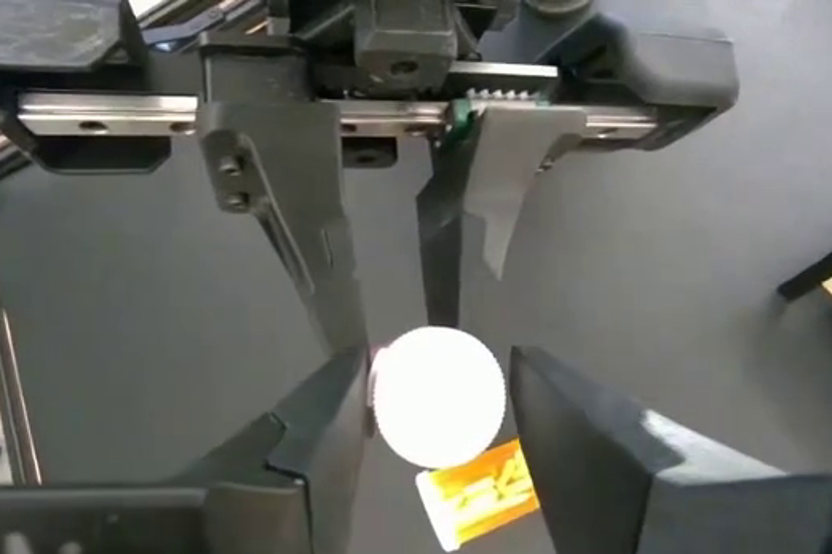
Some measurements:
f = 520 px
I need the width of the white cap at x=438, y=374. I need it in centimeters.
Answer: 2.3 cm
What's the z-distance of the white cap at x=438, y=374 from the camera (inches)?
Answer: 3.6 in
